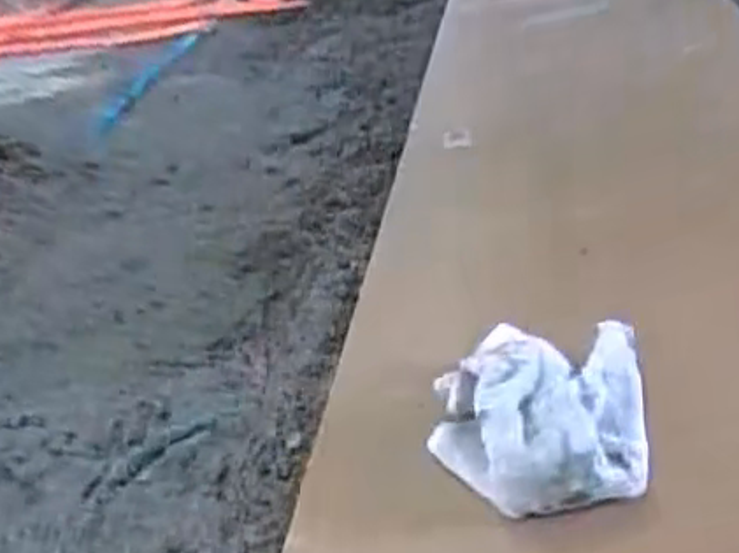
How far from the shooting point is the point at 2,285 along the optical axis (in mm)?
1401

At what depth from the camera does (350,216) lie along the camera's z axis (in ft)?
4.314

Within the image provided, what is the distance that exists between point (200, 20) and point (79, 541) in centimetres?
190.7

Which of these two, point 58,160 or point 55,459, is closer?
point 55,459

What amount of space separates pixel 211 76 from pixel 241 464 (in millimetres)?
1575

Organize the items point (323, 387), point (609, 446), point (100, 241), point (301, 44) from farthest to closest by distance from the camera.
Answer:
point (301, 44) → point (100, 241) → point (323, 387) → point (609, 446)

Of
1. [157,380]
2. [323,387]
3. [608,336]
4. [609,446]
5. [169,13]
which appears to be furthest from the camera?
[169,13]

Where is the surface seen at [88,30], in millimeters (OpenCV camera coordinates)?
(-656, -575, 2603)

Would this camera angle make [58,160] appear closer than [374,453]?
No

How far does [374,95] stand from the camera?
6.416 feet

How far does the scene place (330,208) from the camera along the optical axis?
1399 mm

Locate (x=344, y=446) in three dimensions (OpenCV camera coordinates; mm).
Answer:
(-20, 142, 902)

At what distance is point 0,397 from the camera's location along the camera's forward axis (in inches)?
45.99

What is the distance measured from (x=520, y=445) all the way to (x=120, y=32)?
6.680ft

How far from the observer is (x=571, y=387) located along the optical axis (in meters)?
0.735

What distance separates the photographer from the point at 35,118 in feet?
8.048

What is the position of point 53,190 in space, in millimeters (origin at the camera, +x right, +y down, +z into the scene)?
(-483, -131, 1700)

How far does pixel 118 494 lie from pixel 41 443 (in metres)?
0.145

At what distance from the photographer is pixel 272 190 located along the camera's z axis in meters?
1.568

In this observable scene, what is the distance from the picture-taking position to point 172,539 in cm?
86.6

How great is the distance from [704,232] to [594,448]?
84.9 centimetres

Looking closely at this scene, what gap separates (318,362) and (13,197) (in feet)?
2.982

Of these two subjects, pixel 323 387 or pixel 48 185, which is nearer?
pixel 323 387
